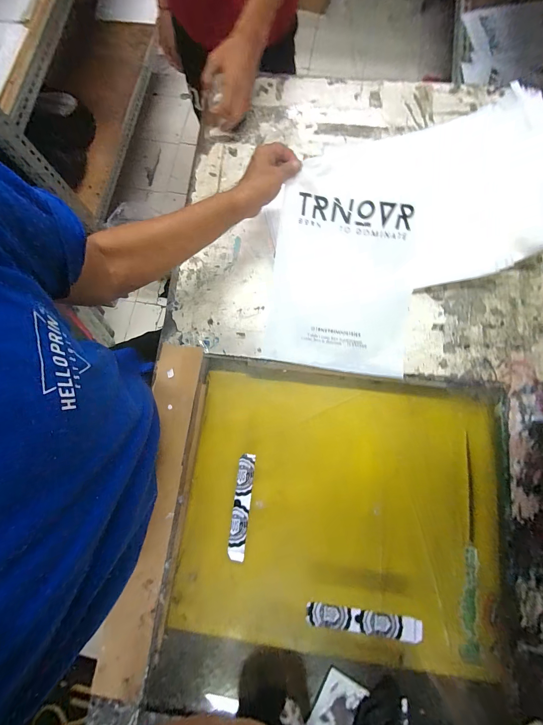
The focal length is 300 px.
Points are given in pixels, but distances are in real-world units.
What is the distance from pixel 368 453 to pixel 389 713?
13.75 inches

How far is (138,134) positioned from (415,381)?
1.794 m

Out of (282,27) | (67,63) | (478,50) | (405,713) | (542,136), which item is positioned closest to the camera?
(405,713)

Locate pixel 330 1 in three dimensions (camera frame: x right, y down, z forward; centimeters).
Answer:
(32.8, -209.5, 168.1)

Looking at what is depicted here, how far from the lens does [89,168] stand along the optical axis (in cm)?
102.1

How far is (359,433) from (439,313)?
0.260 m

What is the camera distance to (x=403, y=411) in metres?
0.555

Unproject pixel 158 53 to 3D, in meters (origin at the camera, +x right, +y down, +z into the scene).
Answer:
(-0.580, -1.559, 1.440)

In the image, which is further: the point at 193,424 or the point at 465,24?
the point at 465,24

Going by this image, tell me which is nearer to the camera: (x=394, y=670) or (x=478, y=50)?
(x=394, y=670)

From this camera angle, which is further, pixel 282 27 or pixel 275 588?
pixel 282 27

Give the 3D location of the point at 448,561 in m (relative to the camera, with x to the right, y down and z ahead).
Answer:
(0.292, 0.331, 0.519)

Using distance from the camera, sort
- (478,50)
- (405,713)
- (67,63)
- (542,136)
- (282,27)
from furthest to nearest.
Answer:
(478,50) → (67,63) → (282,27) → (542,136) → (405,713)

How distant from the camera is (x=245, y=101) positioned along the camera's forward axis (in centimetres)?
56.1

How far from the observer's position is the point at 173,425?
514mm

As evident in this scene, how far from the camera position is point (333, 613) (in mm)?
463

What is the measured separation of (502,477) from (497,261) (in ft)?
1.210

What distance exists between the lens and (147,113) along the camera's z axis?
1524 millimetres

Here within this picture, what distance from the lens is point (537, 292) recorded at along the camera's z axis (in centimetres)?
55.0

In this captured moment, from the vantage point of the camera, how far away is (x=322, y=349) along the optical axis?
0.531 m

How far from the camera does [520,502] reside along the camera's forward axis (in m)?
0.488

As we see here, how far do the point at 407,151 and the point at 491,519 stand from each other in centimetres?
68.8

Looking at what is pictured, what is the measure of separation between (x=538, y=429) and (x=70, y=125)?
152.0 centimetres
